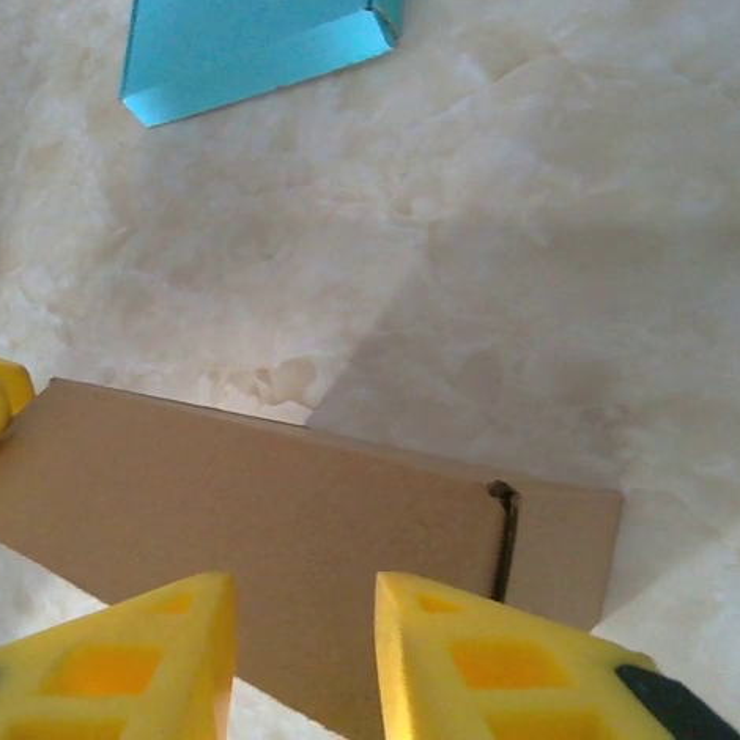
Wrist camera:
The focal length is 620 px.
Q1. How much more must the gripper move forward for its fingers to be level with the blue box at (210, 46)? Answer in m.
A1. 0.359m.

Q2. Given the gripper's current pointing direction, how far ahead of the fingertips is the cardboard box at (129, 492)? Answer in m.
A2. 0.063m.

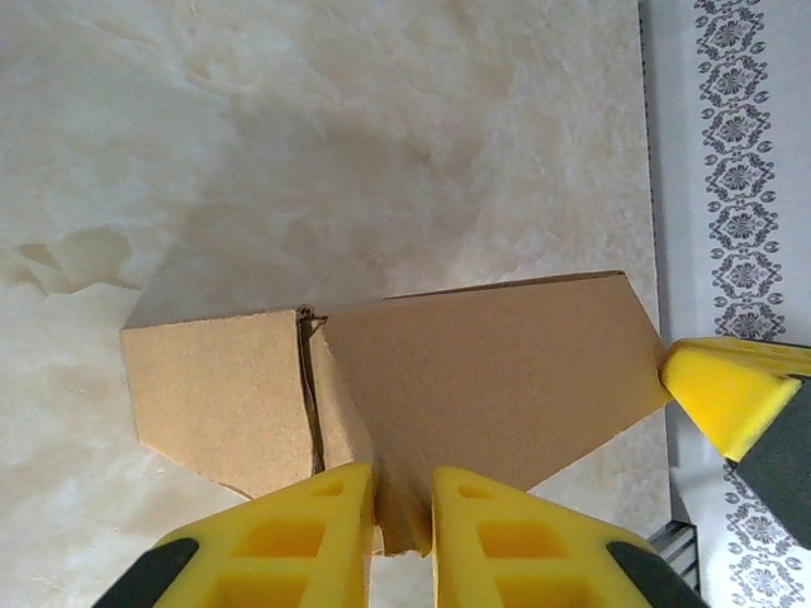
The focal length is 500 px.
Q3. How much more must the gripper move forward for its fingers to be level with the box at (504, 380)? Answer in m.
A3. 0.049m.

